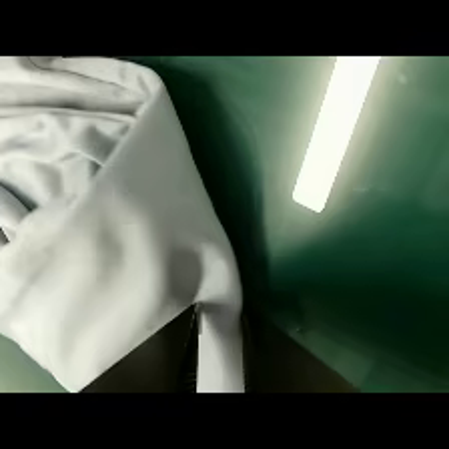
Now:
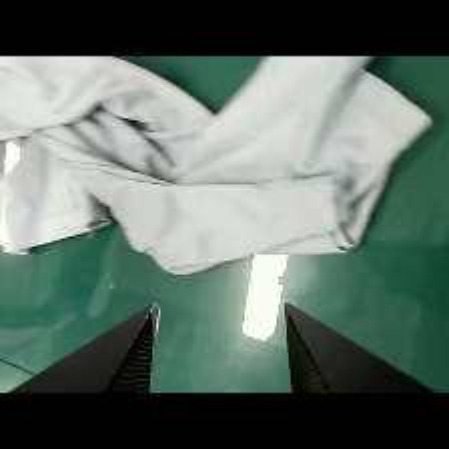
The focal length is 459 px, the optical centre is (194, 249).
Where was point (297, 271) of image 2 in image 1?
out of view
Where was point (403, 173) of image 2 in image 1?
out of view
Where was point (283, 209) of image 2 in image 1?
out of view
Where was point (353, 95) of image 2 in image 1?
out of view
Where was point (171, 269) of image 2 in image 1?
out of view
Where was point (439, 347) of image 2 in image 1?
out of view
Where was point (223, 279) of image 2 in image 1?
out of view
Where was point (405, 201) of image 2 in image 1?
out of view
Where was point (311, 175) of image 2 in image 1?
out of view
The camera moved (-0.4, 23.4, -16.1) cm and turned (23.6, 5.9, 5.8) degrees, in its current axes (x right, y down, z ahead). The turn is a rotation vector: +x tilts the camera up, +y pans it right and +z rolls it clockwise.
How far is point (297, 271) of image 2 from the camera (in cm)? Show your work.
Same point in image 1: out of view, so can't triangulate
Depth: about 31.9 cm
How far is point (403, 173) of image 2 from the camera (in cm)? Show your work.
Same point in image 1: out of view, so can't triangulate
Depth: about 28.1 cm
